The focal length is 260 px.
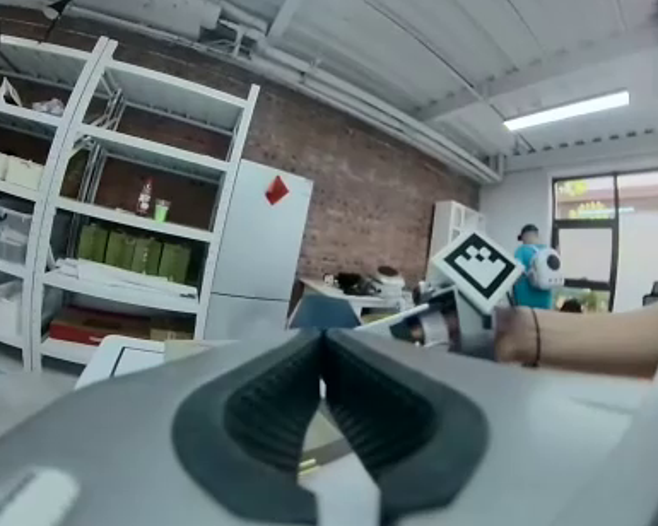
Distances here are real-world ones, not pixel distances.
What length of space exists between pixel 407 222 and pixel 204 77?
2673 mm

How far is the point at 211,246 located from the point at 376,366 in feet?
4.825

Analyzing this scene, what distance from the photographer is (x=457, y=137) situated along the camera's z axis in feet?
10.130

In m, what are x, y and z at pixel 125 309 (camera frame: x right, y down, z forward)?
(-1.510, 0.427, 1.664)

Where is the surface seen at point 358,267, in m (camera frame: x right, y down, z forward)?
(0.309, 0.050, 2.774)

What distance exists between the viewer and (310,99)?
7.149ft

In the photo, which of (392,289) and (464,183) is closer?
(392,289)

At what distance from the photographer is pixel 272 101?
2.001 meters

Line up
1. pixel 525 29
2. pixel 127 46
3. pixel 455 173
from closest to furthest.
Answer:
pixel 525 29 → pixel 127 46 → pixel 455 173

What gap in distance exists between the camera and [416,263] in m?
3.211

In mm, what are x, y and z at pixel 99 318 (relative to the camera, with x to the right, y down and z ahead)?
(-1528, 461, 1421)

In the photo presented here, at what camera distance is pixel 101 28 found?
111.2 cm

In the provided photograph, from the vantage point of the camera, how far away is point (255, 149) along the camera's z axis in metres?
2.014

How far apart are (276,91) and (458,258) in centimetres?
245.0

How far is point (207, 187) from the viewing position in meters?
1.875

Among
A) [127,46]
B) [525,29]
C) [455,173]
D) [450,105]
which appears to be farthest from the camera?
[455,173]

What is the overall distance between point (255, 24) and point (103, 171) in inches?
65.30

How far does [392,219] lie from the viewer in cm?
291.5

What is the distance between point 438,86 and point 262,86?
1794mm

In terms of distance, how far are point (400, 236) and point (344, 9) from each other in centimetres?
240.7

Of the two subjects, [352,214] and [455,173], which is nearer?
[352,214]

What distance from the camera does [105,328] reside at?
1.341 meters

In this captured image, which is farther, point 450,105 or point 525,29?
point 450,105
